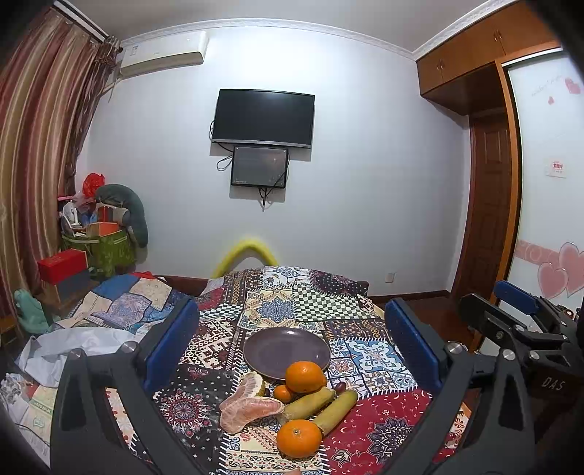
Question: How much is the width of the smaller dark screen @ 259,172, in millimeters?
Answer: 382 millimeters

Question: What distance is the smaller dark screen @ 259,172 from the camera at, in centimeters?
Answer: 151.7 centimeters

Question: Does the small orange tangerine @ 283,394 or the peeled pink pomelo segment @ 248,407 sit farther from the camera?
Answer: The small orange tangerine

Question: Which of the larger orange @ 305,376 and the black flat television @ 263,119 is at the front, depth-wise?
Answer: The larger orange

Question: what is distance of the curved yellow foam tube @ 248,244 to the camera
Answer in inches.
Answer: 65.3 inches

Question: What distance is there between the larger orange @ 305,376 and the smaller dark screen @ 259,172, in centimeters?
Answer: 139.9 centimeters

